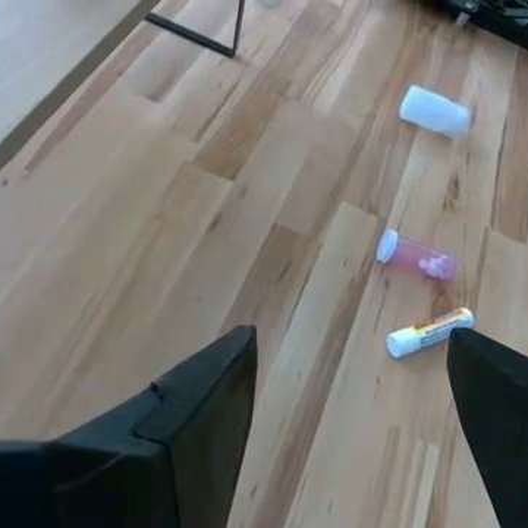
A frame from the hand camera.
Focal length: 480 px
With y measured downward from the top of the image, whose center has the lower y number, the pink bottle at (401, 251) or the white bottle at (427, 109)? The white bottle
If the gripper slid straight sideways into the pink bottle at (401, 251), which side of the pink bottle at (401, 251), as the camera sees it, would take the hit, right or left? Left
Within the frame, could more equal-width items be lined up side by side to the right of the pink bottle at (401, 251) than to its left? No
